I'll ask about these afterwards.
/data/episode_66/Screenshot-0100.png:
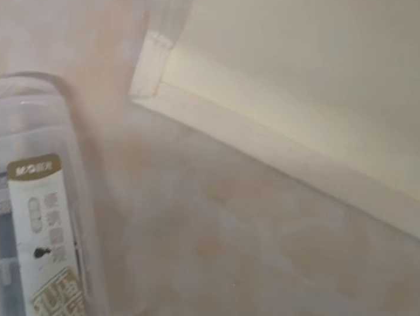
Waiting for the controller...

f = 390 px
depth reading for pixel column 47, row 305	0.14 meters.
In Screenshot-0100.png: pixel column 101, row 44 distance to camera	0.18 meters.
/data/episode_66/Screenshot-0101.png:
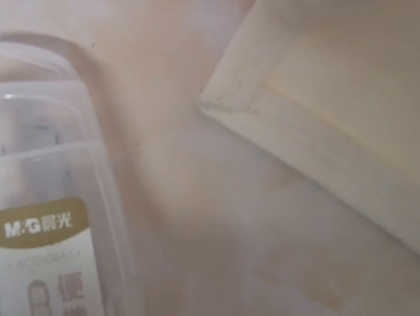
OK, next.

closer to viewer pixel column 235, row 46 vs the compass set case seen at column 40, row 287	The compass set case seen at column 40, row 287.
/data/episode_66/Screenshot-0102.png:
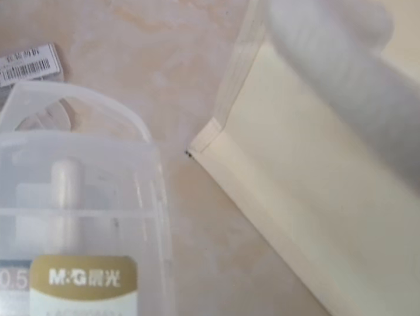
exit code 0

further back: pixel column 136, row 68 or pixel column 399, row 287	Pixel column 136, row 68.
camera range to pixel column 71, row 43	0.35 meters.
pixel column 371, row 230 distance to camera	0.25 meters.
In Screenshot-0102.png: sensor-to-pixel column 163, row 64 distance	0.35 meters.
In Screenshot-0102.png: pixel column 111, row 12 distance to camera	0.37 meters.
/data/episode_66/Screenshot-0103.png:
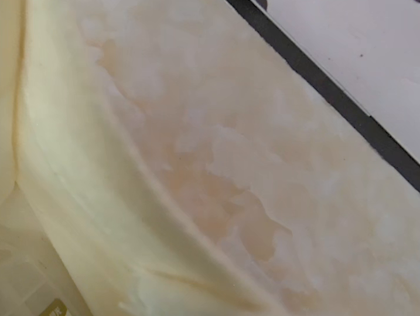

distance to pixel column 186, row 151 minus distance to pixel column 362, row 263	-0.04 meters.
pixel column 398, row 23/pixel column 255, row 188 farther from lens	Pixel column 398, row 23.
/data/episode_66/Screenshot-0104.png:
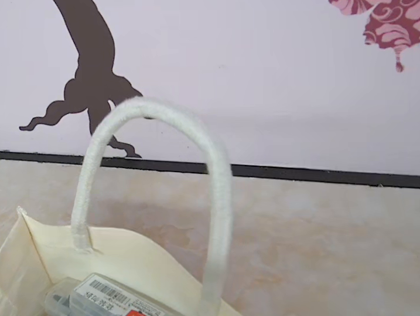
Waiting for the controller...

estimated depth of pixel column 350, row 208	0.53 meters.
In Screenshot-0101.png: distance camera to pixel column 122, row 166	0.10 meters.
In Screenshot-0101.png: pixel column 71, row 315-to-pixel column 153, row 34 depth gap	0.03 meters.
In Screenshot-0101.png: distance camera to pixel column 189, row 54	0.11 meters.
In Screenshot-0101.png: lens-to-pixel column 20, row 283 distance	0.08 meters.
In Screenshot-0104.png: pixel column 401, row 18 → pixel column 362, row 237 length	0.21 meters.
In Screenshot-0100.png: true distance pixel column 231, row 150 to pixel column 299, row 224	0.04 meters.
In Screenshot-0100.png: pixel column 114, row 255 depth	0.16 meters.
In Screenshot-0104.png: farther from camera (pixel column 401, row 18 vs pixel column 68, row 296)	Pixel column 401, row 18.
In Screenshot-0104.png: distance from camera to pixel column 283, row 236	0.50 meters.
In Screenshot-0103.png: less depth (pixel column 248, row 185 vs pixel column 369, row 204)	Pixel column 248, row 185.
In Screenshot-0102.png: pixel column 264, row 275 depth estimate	0.28 meters.
